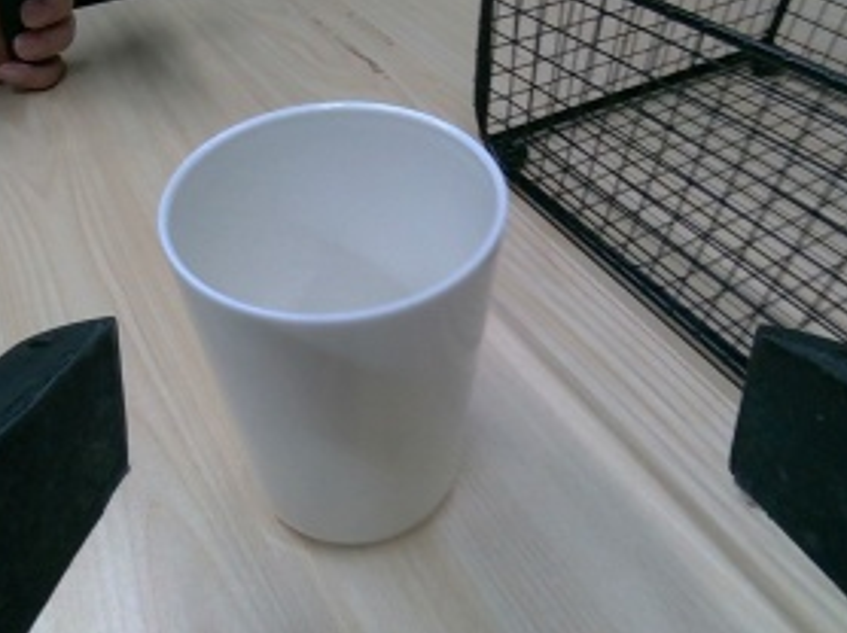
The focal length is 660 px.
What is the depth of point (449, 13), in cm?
44.3
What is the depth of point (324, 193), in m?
0.176
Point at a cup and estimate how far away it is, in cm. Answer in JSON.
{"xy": [333, 327], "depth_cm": 11.4}
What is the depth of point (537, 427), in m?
0.217
